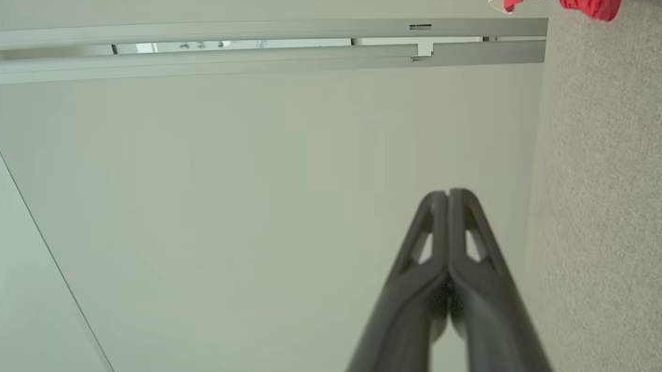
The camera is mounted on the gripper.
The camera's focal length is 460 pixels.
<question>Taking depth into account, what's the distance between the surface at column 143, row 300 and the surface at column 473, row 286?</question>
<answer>107.8 cm</answer>
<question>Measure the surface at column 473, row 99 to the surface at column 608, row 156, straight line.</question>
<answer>51.9 cm</answer>
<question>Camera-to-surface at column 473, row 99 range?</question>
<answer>76.1 cm</answer>
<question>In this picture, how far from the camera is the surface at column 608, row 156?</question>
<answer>26.4 cm</answer>
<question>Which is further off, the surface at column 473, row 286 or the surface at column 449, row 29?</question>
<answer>the surface at column 449, row 29</answer>
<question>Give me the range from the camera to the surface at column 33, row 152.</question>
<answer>89.9 cm</answer>
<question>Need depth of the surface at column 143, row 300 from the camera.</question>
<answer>105.0 cm</answer>
